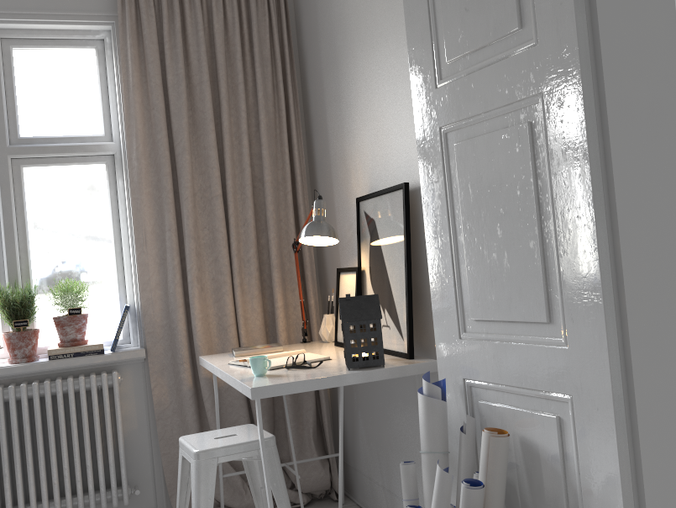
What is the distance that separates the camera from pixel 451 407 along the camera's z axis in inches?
85.7

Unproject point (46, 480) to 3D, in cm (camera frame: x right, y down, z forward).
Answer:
(-127, 99, 328)

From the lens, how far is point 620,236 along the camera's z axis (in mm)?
1653

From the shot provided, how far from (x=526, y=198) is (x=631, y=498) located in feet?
2.39

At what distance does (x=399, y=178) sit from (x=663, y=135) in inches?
46.4

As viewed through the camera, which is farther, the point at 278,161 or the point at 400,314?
the point at 278,161

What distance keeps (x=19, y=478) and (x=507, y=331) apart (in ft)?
7.64

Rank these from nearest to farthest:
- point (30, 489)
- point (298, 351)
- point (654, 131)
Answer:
point (654, 131) → point (298, 351) → point (30, 489)

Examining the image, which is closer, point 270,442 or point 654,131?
point 654,131

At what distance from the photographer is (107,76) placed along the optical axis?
3609mm

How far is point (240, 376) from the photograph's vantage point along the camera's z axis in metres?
2.56

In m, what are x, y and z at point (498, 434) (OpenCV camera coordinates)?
(0.42, 0.47, 1.95)

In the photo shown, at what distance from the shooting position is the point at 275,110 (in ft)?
12.1

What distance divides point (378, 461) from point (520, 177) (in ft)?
5.83

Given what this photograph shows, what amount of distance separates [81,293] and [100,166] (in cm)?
62

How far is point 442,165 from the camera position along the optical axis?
2.12 m

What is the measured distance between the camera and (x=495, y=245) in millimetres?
1947

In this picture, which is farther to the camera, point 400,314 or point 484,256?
point 400,314

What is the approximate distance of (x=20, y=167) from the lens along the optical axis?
3.47 metres

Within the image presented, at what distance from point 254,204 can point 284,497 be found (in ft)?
4.88

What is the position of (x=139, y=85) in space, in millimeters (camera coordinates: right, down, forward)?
(-920, -782, 3472)

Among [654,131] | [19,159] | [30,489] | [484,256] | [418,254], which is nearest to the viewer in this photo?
[654,131]

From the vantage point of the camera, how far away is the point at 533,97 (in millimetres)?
1783
